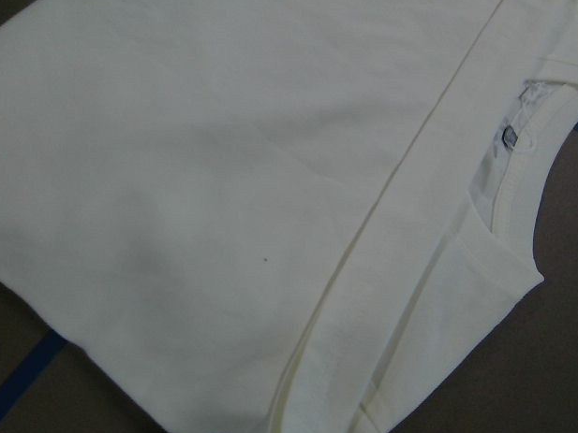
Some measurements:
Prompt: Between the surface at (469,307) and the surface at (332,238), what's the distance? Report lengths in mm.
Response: 85 millimeters

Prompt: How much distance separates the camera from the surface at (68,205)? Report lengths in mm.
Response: 217 millimeters

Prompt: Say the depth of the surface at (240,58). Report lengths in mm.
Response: 269 millimeters

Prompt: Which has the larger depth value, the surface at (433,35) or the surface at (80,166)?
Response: the surface at (433,35)

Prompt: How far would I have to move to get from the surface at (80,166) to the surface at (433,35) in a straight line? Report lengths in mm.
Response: 249 millimeters

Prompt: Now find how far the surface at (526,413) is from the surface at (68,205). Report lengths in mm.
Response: 261 millimeters

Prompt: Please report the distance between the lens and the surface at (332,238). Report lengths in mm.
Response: 239 millimeters

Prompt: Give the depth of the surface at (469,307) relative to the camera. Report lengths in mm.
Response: 239 millimeters

